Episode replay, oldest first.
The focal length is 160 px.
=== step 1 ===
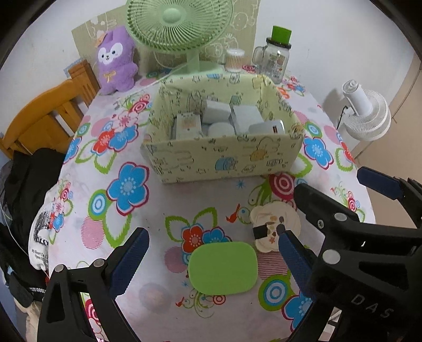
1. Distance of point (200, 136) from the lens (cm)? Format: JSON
{"answer_cm": 26}
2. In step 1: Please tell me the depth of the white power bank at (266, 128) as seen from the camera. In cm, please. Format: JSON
{"answer_cm": 19}
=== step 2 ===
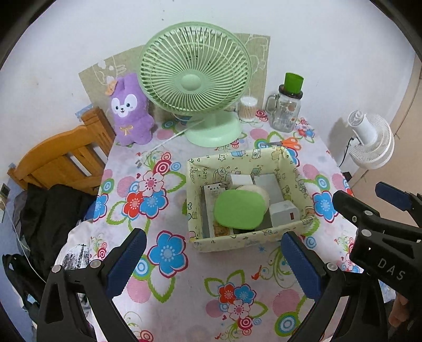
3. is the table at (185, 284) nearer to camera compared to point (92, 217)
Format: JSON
{"answer": true}
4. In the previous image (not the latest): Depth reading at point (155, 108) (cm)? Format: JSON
{"answer_cm": 20}
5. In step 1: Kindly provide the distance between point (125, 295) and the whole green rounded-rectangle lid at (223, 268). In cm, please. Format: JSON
{"answer_cm": 16}
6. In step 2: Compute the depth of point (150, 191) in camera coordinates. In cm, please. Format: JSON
{"answer_cm": 38}
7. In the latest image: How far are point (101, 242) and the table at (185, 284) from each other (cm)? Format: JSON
{"answer_cm": 23}
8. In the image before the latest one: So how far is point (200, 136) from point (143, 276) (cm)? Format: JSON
{"answer_cm": 24}
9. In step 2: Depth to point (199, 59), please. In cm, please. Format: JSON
{"answer_cm": 21}
